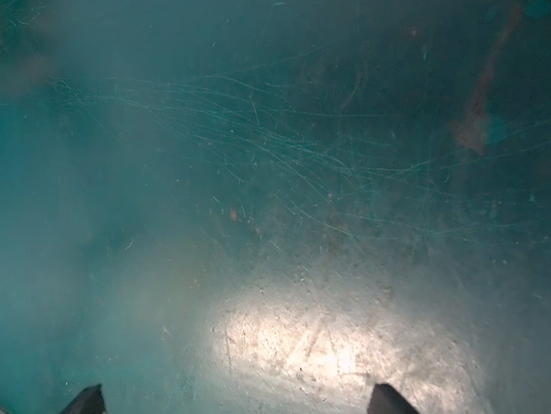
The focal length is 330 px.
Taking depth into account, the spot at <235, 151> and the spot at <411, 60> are 10.5 cm apart.
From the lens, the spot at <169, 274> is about 24.5 cm away.
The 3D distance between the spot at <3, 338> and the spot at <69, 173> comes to 27.1 cm.
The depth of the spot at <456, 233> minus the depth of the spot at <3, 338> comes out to -21.7 cm.
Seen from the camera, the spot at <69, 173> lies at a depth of 29.2 cm.
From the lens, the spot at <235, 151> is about 21.4 cm away.
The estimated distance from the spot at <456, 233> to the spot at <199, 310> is 16.8 cm.
